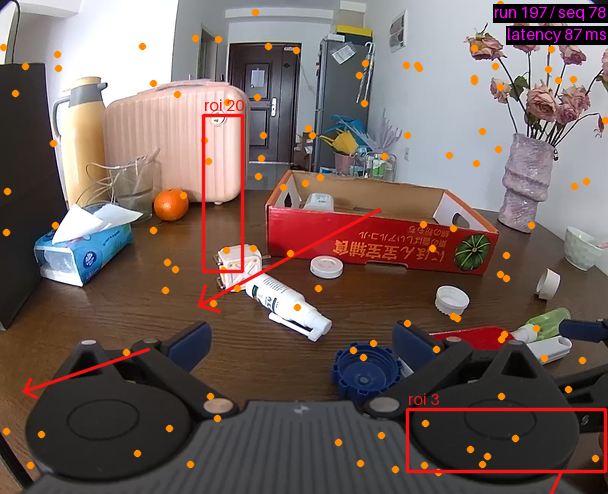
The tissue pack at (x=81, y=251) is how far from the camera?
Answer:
271 mm
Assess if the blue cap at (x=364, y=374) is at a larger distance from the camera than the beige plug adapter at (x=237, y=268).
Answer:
No
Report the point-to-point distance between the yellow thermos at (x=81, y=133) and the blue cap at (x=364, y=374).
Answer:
671 mm
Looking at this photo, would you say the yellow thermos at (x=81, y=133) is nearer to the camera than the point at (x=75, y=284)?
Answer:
No
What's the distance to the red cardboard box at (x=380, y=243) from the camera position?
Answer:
353 mm
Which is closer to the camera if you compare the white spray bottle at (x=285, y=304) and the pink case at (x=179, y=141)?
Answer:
The white spray bottle
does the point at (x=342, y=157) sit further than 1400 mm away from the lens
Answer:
Yes
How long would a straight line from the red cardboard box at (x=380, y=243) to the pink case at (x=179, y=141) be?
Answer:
395 mm
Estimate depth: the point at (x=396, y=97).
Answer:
1945 mm
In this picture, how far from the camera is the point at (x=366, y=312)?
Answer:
288 mm
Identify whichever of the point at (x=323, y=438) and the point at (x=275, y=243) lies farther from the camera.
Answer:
The point at (x=275, y=243)
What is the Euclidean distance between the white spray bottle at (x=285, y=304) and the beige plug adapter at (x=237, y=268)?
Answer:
71 mm
